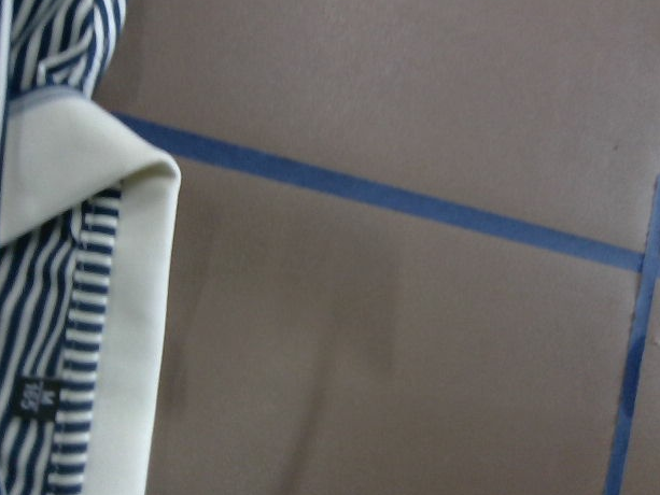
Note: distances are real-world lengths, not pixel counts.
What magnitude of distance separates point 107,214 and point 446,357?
5.78 inches

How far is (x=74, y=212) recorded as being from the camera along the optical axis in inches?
6.64

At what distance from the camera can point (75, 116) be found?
162 millimetres

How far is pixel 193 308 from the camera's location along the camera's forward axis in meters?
0.186

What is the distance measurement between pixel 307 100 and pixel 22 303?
0.411ft

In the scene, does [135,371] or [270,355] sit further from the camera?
[270,355]

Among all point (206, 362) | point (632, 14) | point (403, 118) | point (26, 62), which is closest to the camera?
point (26, 62)

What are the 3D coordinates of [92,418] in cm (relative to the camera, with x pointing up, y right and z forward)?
(-5.7, -8.0, 16.8)

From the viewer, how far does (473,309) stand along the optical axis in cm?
22.0

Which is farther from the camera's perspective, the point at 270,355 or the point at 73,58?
the point at 270,355

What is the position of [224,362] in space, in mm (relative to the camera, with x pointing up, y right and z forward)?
(-43, -40, 189)

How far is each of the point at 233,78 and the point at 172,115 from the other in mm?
27

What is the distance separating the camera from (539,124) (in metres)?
0.230

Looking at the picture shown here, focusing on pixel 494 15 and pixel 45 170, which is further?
pixel 494 15

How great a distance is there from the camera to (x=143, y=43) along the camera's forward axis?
180 mm

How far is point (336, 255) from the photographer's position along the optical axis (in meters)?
0.202

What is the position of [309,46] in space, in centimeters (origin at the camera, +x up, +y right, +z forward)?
(8.0, -0.8, 19.9)

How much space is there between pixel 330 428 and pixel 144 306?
88mm

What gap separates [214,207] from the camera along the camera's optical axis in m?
0.188

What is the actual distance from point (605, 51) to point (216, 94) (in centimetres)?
18.9

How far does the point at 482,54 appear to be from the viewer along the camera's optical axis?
22.2cm

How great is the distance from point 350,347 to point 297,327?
0.024 metres

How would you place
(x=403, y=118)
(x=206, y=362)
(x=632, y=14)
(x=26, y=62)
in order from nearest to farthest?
(x=26, y=62)
(x=206, y=362)
(x=403, y=118)
(x=632, y=14)
